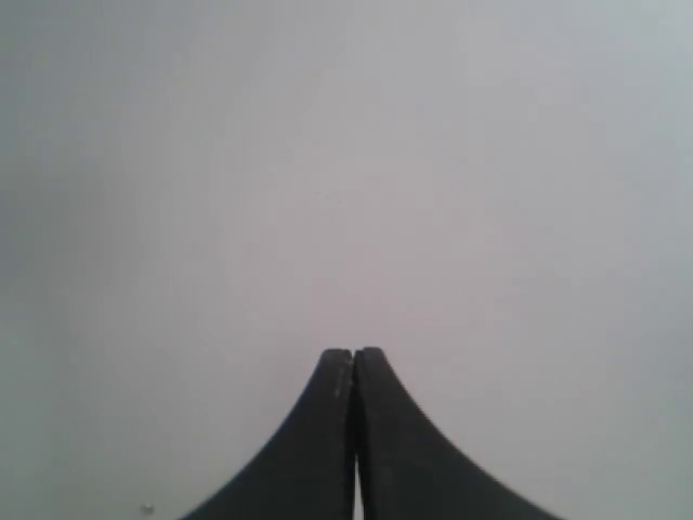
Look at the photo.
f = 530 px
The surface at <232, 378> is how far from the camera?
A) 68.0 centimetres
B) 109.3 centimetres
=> A
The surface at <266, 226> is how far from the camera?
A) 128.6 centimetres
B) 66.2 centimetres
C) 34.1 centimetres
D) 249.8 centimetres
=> B
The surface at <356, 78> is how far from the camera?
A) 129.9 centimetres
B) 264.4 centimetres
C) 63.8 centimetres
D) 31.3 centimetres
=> C
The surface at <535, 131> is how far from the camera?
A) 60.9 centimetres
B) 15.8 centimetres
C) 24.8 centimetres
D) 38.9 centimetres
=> A
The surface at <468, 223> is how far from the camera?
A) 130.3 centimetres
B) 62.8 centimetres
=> B
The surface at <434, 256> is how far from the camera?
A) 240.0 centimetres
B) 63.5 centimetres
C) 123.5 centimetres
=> B
